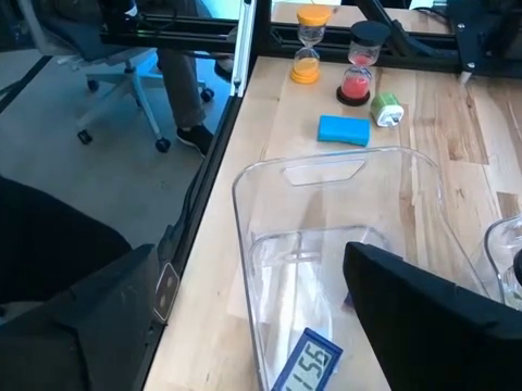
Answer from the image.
Distance from the jaw tips to the red-sand hourglass at (x=368, y=32) along the approach axis, in inches?
14.7 in.

Gripper-frame vertical error to the red-sand hourglass at (x=368, y=32), in inches?
3.7 in up.

Lateral offset, tool tip to the red-sand hourglass at (x=368, y=32), in inches?
6.5 in right.

